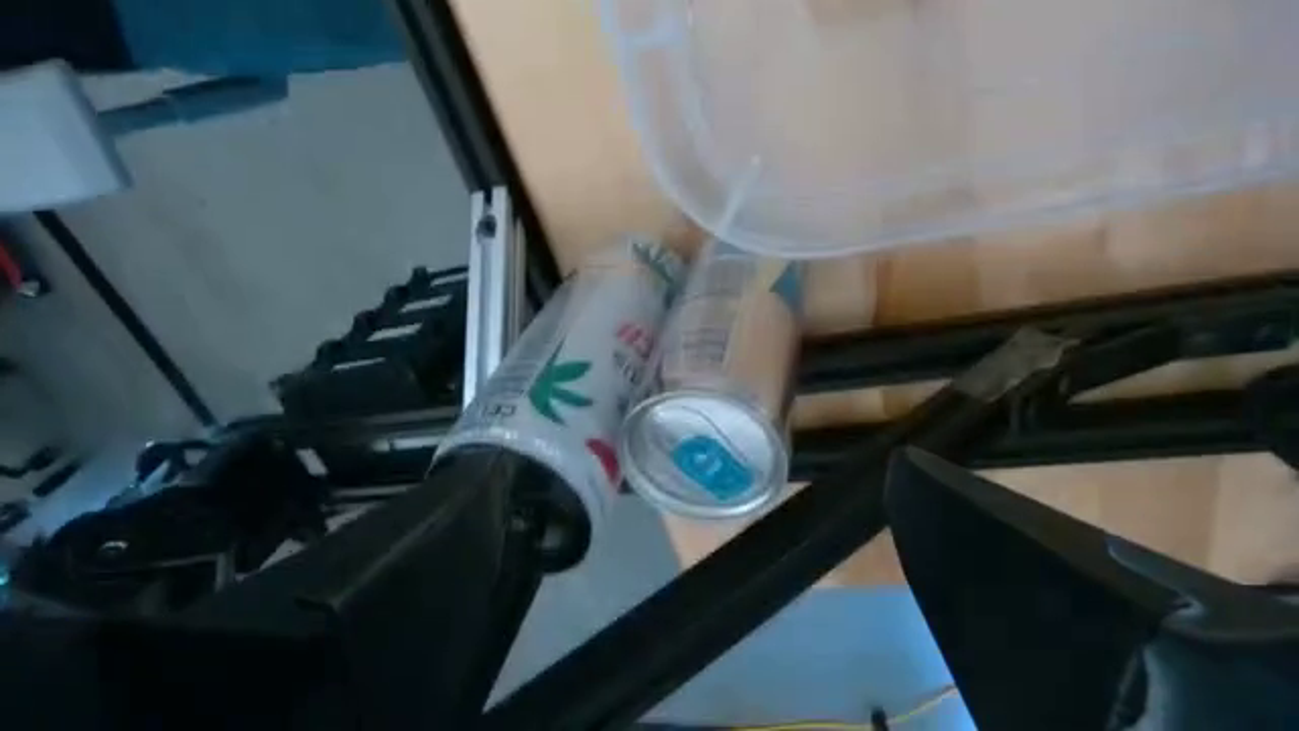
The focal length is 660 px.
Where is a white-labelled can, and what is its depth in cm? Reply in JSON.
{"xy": [705, 435], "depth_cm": 20.1}
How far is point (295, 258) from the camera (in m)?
1.467
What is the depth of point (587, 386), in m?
0.213
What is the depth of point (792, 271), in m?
0.283
